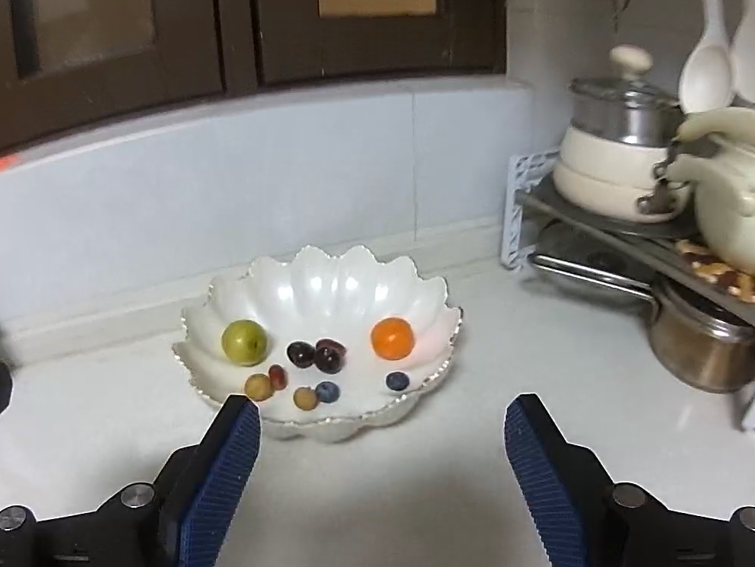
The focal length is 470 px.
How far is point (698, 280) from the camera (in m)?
0.370
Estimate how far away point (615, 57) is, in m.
0.441
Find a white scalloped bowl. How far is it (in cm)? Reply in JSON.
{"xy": [318, 296], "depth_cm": 56.1}
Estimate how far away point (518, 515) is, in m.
0.323
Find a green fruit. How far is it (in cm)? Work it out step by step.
Position in the image: (242, 341)
Edge pixels: (220, 342), (268, 342)
Apparent size = 268 - 220 = 48 px
Physical size ≈ 5.1 cm
Depth = focal length * physical size / apparent size = 470 * 5.1 / 48 = 49.9 cm
